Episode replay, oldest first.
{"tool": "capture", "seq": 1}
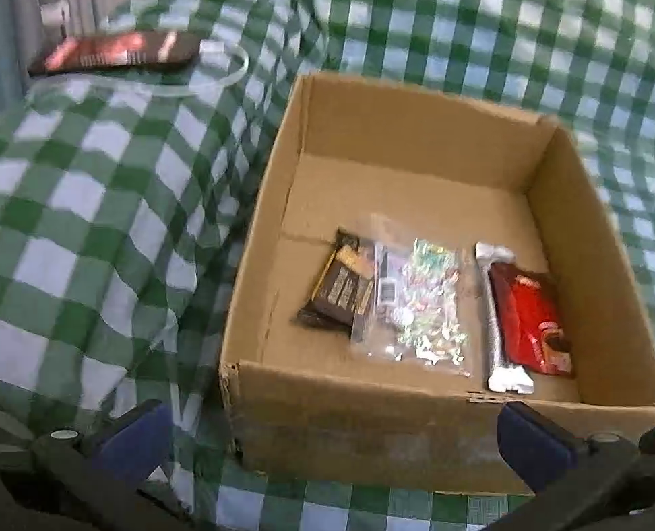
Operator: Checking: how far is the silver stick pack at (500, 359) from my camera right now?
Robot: 371mm
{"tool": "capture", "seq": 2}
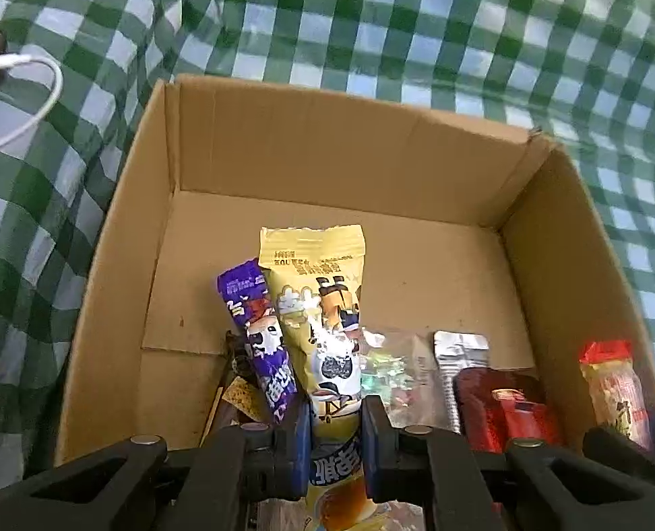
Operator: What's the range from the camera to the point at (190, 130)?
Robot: 316mm
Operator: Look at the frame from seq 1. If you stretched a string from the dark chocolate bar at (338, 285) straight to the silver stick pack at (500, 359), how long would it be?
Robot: 141mm
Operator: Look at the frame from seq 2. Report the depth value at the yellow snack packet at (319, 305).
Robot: 140mm
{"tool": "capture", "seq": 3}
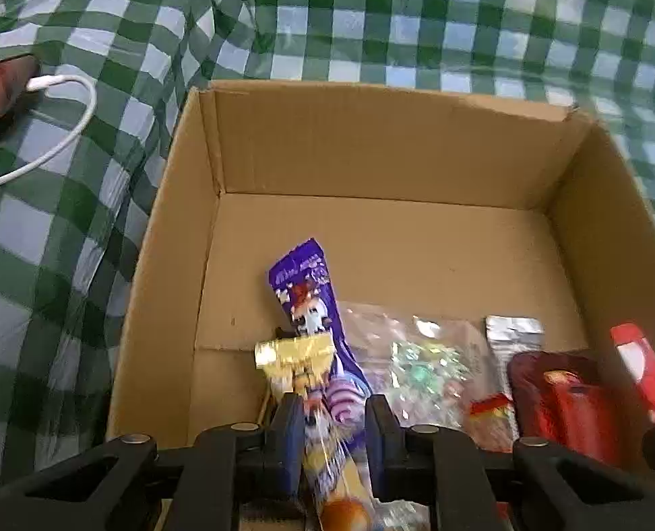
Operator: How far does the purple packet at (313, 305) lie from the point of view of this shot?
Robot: 267mm
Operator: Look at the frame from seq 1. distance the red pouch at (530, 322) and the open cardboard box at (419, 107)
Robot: 240mm
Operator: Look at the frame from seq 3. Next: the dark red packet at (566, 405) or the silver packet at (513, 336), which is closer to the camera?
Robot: the dark red packet
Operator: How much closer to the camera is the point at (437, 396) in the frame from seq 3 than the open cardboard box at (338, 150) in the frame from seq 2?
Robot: 58mm
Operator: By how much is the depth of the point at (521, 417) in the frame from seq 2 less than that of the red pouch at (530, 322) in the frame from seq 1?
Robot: 117mm
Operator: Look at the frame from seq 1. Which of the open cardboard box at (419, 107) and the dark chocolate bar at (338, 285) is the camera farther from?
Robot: the open cardboard box
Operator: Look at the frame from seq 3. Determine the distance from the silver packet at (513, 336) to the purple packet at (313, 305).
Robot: 137mm
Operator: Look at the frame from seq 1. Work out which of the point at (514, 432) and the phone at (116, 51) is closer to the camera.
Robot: the point at (514, 432)
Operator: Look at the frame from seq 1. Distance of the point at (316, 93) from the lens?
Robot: 484mm
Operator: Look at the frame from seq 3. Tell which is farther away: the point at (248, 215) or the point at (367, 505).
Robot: the point at (248, 215)
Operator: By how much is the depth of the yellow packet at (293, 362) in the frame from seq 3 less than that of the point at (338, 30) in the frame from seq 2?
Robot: 250mm
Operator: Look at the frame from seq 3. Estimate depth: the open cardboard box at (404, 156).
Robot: 344mm
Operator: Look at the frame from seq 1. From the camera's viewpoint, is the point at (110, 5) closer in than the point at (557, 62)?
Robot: nope
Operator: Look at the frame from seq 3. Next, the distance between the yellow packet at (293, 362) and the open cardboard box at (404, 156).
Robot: 177mm
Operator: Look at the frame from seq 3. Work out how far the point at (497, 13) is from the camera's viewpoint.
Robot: 464mm
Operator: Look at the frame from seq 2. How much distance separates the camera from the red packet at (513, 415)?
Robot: 272mm
